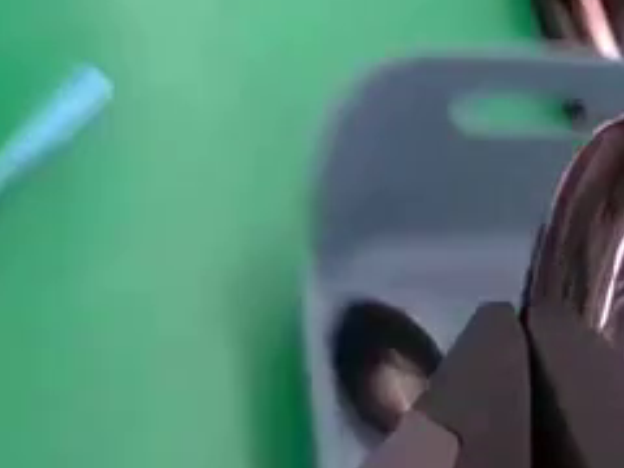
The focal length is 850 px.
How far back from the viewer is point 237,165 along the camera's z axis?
38.7cm

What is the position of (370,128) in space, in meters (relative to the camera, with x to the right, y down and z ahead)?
(0.022, -0.037, 0.298)

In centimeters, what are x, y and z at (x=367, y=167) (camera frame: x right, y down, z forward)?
(2.2, -2.5, 31.3)

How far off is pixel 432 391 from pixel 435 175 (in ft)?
0.850

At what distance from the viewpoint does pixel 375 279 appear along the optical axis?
0.356m

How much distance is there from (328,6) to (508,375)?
382 mm

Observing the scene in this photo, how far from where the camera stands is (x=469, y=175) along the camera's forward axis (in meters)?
0.335

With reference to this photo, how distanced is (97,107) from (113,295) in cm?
8.9

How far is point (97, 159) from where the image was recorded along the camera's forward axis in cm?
37.4

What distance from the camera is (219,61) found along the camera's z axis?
16.13 inches

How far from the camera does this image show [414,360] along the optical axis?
32.7 cm

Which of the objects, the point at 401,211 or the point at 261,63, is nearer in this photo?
the point at 401,211

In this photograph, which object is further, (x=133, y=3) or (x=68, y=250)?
(x=133, y=3)

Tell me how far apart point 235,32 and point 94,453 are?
20.8cm

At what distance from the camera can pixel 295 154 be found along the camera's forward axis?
0.395 m

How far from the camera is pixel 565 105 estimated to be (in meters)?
0.324

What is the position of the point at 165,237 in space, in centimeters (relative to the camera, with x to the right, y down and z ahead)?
(-6.0, 0.1, 36.4)

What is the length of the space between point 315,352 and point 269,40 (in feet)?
0.625

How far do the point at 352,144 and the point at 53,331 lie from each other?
5.42 inches

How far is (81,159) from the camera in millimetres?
373
